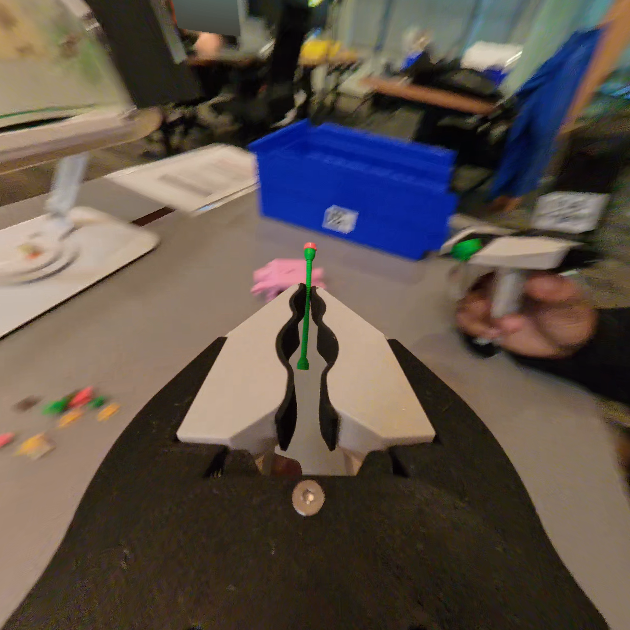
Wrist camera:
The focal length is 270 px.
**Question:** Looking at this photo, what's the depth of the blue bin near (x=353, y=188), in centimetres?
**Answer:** Approx. 35.6 cm

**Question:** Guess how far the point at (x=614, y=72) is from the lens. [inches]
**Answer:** Approx. 148.6 in

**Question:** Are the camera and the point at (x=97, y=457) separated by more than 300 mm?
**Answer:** Nope

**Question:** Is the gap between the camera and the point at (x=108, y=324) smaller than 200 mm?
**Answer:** Nope

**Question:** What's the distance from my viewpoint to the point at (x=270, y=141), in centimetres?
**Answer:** Approx. 40.2 cm

